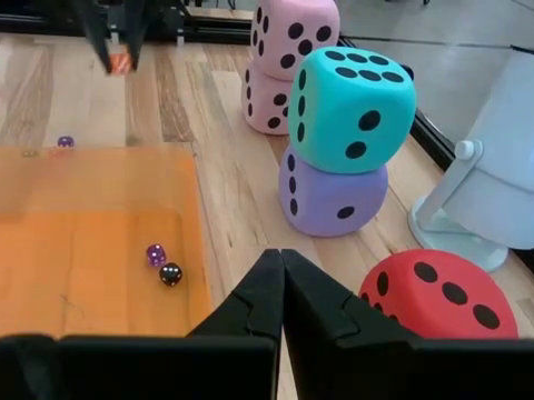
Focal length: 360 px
**Compute the depth of the purple cube at (x=330, y=201) in camera coordinates. A rough figure will do.**
around 0.33 meters

**Tell which is farther away: the black die at (x=170, y=271) or the red die at (x=425, y=287).**
the black die

**Depth-wise, the tiny purple die at (x=155, y=250) or the teal die at (x=353, y=95): which comes first?**
the teal die

**How wide does the teal die at (x=353, y=95) measure? A rough figure will do.**
around 0.10 meters

